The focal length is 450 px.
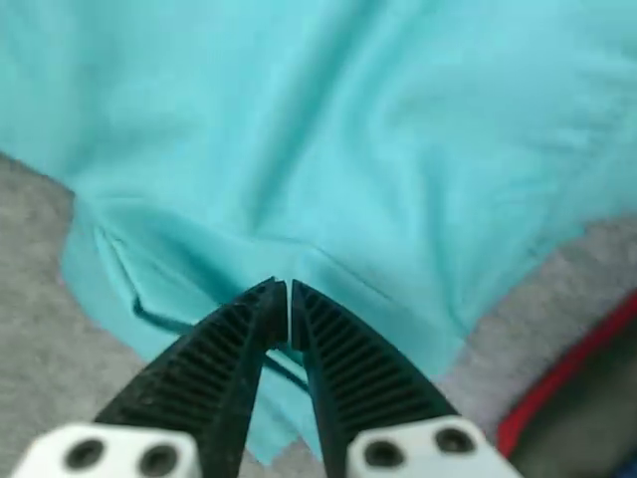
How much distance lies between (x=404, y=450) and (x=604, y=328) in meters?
0.124

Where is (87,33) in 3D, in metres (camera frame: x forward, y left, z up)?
(0.127, 0.063, 0.056)

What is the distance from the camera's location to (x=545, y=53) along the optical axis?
13.0 centimetres

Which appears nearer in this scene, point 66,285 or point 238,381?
point 238,381

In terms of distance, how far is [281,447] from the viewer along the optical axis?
7.36 inches

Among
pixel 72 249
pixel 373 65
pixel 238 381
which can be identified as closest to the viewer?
pixel 238 381

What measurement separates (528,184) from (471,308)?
0.153 ft

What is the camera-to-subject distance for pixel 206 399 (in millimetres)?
87

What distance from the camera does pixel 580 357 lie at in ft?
0.521

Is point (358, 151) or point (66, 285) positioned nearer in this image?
point (358, 151)

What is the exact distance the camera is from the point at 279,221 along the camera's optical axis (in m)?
0.144

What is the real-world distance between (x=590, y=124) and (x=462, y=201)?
0.044m

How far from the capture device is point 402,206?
0.459 feet

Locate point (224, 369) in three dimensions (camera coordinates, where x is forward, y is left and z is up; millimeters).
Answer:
(95, 18, -28)

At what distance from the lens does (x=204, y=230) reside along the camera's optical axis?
0.473 ft

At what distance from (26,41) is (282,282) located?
3.96 inches

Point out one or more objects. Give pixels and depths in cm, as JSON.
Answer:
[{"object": "cloth", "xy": [348, 130], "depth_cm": 13.5}]

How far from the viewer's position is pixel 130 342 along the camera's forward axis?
0.165 metres
